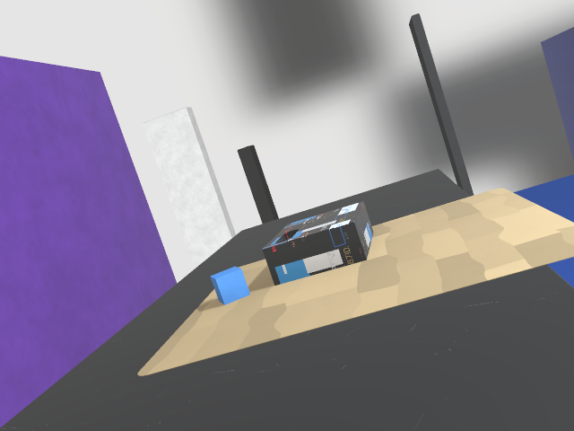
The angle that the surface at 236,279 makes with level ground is 90 degrees.
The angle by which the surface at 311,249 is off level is 90 degrees.
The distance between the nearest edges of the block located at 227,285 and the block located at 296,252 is 0.032 metres.
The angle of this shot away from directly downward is 84 degrees.
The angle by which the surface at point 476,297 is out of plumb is 90 degrees.
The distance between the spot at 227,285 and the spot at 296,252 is 0.095 metres.
